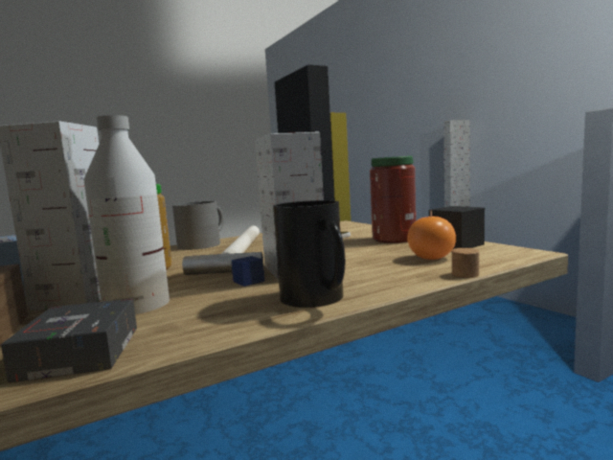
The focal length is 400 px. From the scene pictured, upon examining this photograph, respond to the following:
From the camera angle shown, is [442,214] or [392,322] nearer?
[392,322]

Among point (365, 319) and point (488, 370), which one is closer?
point (365, 319)

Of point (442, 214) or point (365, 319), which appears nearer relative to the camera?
point (365, 319)

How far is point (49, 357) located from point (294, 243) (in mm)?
221

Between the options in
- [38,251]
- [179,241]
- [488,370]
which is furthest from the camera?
[488,370]

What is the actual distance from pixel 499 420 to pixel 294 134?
1.473 meters

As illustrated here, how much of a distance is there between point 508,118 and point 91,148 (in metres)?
2.647

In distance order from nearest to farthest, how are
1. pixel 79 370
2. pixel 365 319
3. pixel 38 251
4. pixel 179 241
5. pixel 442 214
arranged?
pixel 79 370 → pixel 365 319 → pixel 38 251 → pixel 442 214 → pixel 179 241

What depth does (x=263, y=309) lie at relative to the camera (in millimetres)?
414

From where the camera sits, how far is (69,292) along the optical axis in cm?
44.9

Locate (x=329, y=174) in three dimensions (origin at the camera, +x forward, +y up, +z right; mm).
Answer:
(2469, 337, 143)

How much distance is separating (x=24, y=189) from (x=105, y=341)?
24.0 cm

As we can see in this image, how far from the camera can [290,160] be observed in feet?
1.600

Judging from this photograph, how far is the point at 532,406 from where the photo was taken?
1547mm

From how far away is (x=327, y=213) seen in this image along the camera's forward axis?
401 millimetres

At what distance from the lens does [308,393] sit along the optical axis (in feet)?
5.687

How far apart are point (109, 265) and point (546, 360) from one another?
2056 millimetres

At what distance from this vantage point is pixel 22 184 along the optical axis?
1.419 ft

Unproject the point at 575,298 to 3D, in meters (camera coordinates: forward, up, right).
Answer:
(2.346, -0.398, 1.560)

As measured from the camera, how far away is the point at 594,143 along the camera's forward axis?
157.8 cm

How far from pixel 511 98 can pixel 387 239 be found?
229.6 centimetres

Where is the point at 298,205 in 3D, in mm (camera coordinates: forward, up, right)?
(459, 28, -9)

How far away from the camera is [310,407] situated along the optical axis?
1629mm
